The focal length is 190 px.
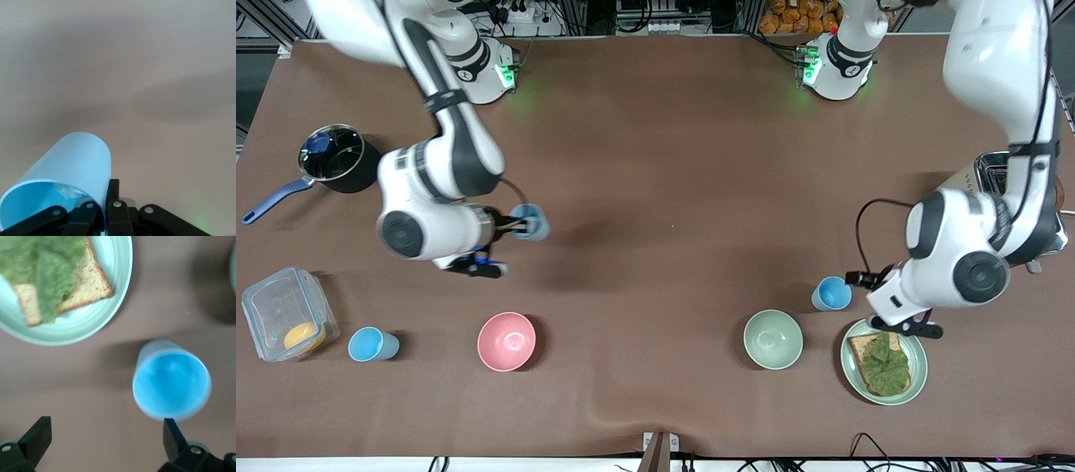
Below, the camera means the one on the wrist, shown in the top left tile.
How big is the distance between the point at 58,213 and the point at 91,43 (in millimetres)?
212

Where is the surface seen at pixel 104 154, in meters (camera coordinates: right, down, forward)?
(-0.013, 0.033, 0.172)

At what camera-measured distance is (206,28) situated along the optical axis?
0.234 m

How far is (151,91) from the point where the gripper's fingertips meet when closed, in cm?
16.6

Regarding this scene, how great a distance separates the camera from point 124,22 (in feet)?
0.782

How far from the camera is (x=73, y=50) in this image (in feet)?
0.854

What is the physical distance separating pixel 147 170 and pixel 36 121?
0.731ft

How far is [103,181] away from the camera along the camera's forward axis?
0.463 feet

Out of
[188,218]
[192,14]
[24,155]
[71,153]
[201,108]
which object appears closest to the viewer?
[71,153]

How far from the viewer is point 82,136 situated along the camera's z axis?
177 mm

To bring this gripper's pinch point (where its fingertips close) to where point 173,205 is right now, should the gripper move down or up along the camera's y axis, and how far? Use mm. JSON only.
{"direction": "down", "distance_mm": 136}

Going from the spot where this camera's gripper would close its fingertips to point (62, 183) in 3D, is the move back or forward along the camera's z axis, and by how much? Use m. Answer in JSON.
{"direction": "back", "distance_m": 0.047}

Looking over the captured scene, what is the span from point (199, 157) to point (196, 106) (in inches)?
4.15

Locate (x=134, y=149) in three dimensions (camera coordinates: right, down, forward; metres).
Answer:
(0.029, 0.056, 0.343)

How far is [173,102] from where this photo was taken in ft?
0.951

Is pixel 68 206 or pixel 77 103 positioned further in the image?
pixel 77 103

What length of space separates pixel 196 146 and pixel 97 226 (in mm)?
263

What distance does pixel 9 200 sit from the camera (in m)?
0.137

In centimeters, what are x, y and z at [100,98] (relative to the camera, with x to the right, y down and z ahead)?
(-2.8, -3.0, 29.5)

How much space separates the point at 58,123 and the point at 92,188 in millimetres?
219

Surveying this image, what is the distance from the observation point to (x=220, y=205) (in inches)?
16.12

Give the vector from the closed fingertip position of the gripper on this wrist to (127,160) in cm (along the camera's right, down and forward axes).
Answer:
(2.6, 1.9, 19.4)

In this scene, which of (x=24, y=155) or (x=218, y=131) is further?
(x=24, y=155)

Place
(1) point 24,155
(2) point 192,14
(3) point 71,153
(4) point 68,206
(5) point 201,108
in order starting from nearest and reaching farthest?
(3) point 71,153 → (4) point 68,206 → (2) point 192,14 → (5) point 201,108 → (1) point 24,155

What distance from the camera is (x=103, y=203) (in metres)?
0.125

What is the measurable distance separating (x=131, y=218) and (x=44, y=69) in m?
0.241
